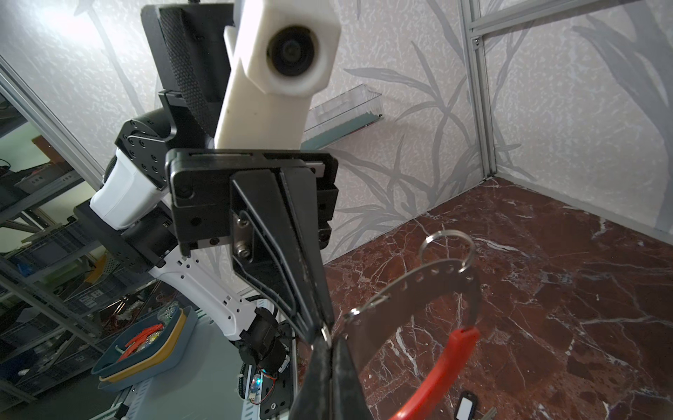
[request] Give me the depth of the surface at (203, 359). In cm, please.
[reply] approx. 66.2cm
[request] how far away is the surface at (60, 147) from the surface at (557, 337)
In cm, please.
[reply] approx. 107.0cm
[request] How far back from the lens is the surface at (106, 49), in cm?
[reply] approx. 52.7cm
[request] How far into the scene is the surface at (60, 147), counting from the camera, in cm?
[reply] approx. 56.6cm
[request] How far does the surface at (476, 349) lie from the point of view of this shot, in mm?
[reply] approx. 403mm
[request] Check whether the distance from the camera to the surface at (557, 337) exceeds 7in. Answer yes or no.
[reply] yes
